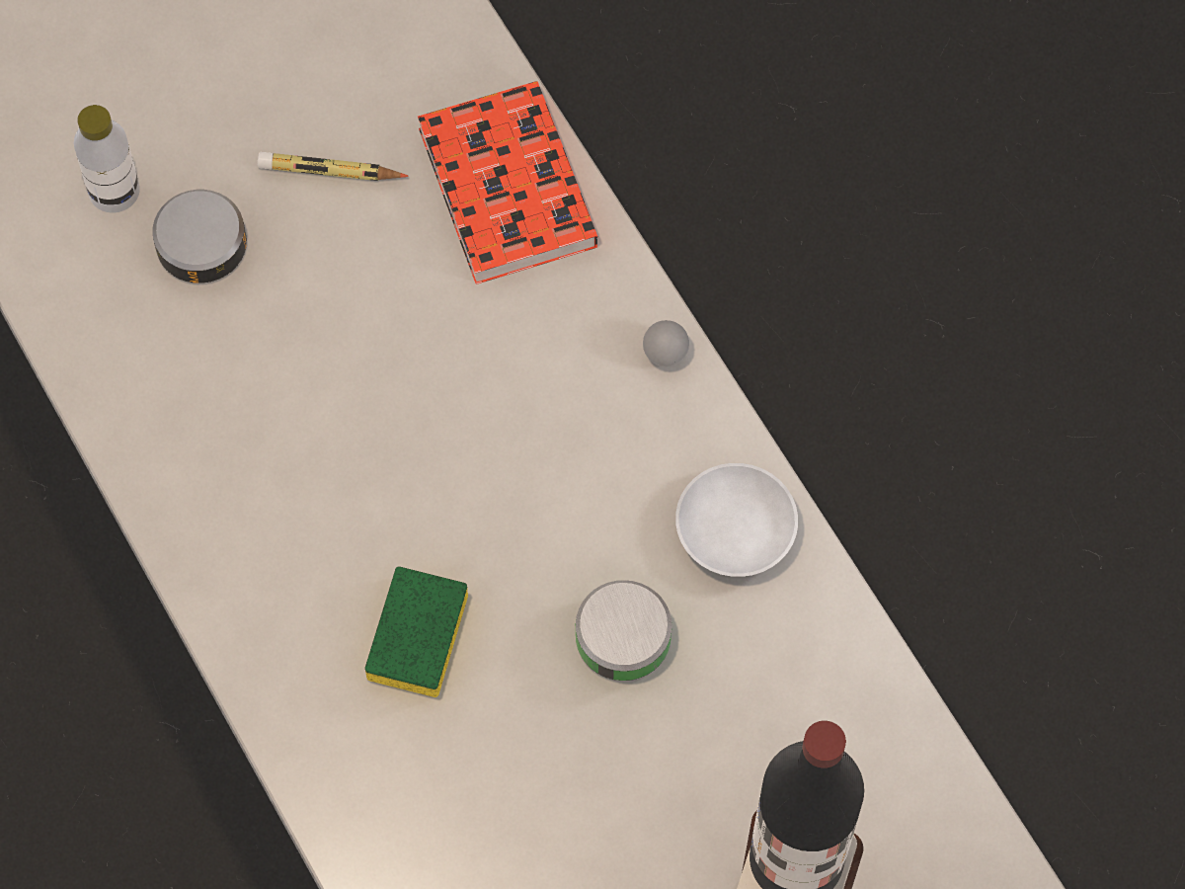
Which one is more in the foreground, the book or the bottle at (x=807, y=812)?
bottle

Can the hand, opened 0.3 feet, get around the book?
no

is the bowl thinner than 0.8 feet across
yes

